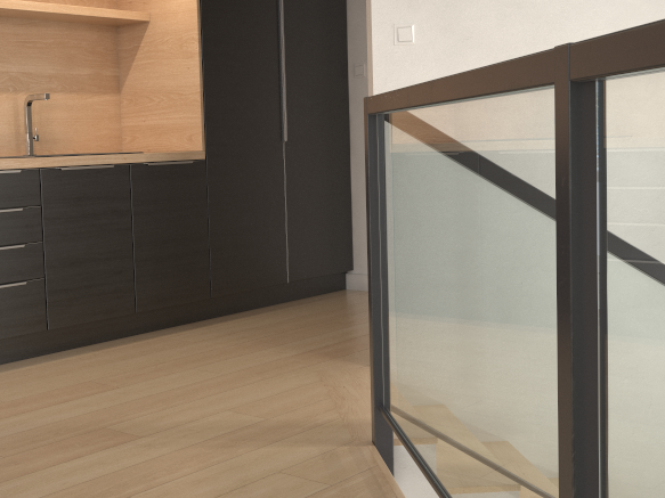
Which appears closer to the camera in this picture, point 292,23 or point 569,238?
point 569,238

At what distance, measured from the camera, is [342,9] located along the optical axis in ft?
18.9

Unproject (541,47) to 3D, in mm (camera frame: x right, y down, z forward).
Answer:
(787, -766, 3899)

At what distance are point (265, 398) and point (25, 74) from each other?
2.22 m

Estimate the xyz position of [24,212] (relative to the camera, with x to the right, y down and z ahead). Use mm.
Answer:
(-1273, -150, 4093)

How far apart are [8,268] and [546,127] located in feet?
9.95

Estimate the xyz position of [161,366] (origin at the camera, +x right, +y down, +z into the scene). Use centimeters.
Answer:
(-69, 47, 402)

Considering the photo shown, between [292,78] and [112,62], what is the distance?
0.97 m

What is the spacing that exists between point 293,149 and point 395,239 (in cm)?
289

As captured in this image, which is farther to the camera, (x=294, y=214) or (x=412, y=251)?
(x=294, y=214)

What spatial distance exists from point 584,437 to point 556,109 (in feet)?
1.44

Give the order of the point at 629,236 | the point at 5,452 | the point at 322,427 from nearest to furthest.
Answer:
1. the point at 629,236
2. the point at 5,452
3. the point at 322,427

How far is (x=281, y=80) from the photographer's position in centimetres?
536

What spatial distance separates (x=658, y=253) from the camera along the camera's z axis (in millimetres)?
1166

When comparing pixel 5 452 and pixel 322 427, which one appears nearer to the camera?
pixel 5 452

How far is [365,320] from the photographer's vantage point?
4954 mm

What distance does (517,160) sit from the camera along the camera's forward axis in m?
1.64

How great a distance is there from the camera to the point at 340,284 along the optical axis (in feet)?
19.5

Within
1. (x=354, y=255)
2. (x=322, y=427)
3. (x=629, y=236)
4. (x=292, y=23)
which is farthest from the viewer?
(x=354, y=255)

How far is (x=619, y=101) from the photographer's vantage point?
4.09ft

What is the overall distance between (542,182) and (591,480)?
43cm

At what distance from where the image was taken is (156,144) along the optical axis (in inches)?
201

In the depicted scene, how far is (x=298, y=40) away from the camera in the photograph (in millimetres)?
5459
